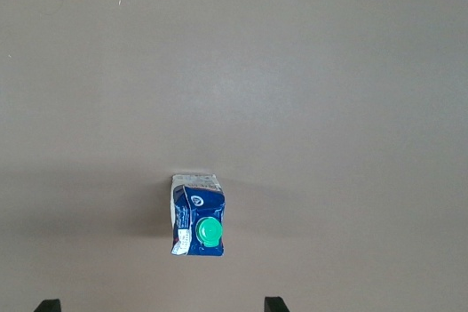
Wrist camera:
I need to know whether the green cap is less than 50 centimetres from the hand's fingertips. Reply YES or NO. YES
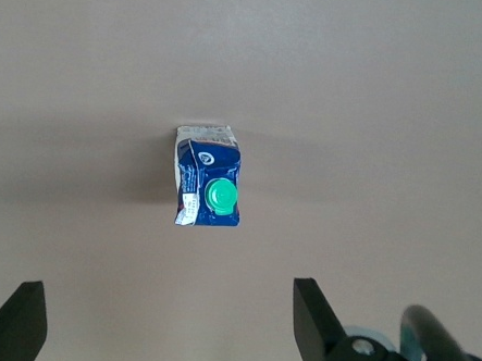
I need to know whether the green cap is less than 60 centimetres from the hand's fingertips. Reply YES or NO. YES
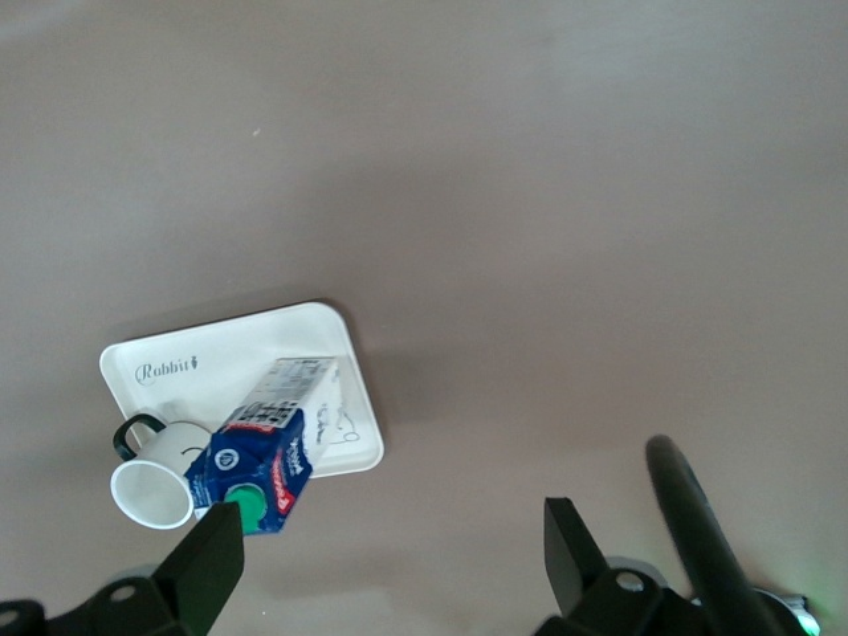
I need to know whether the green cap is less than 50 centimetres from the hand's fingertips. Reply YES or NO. YES
